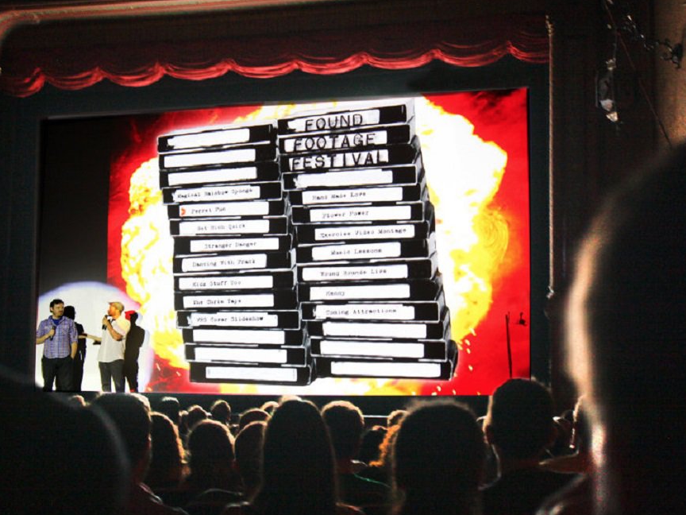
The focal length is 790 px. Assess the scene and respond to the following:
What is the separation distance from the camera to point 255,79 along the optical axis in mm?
6493

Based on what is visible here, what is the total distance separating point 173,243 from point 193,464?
14.6 feet

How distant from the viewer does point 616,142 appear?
5.55 metres

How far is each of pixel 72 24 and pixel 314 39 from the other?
211cm

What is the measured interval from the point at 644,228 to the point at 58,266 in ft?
22.3

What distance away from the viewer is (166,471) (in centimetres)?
196

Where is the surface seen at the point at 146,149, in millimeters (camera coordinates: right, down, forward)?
(-1628, -898, 6587)

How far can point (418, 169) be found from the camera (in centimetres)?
594

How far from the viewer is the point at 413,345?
5840 millimetres

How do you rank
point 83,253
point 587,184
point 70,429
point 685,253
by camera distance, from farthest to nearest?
1. point 83,253
2. point 587,184
3. point 70,429
4. point 685,253

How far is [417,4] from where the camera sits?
20.2 ft

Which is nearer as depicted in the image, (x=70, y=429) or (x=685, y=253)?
(x=685, y=253)

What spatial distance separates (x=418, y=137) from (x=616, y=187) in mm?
5863

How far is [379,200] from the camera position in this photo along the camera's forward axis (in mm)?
5927

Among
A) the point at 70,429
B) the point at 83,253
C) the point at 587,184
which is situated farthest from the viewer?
the point at 83,253

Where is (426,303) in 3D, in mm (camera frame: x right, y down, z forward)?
(619, 343, 5839)

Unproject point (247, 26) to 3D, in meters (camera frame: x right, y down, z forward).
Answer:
(-0.78, -1.87, 6.45)

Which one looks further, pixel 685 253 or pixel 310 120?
pixel 310 120

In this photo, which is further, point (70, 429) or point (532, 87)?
point (532, 87)

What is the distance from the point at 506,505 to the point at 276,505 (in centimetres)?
49

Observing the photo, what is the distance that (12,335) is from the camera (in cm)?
653

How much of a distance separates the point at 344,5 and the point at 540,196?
2176 millimetres

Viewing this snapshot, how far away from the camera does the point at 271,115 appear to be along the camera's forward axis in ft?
21.1
